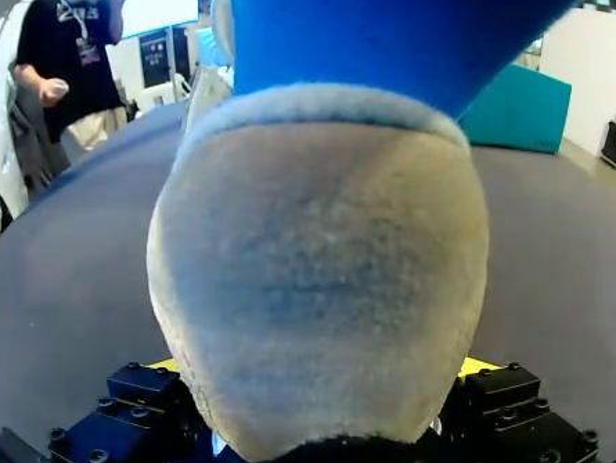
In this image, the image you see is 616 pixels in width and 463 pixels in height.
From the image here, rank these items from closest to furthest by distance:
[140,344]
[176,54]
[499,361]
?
1. [499,361]
2. [140,344]
3. [176,54]

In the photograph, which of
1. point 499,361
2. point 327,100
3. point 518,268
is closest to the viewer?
point 327,100

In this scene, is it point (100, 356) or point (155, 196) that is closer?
point (100, 356)

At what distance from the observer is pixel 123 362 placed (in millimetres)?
123

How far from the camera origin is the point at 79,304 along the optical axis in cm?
15.6

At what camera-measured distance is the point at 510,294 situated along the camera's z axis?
0.487 feet

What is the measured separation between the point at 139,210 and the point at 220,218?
0.257m

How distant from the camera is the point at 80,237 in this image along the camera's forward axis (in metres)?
0.224

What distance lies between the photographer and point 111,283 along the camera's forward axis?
0.173 metres

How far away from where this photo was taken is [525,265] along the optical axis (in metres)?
0.167

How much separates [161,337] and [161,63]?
16.673ft

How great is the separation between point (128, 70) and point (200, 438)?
4.867 metres

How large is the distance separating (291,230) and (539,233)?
9.90 inches

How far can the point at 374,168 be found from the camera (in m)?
0.048

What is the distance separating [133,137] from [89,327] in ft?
1.650

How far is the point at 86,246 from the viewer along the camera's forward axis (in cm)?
21.2

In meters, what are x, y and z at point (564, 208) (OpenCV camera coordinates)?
(0.281, -0.030, 0.230)

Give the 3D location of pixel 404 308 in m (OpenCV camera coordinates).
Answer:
(0.018, 0.014, 0.050)

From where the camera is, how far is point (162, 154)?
1.262 ft

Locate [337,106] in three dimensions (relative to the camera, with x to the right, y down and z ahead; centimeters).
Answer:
(0.5, -2.3, 4.9)

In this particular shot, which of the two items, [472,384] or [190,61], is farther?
[190,61]

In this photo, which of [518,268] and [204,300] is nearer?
[204,300]

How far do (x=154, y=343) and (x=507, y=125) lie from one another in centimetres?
50.0
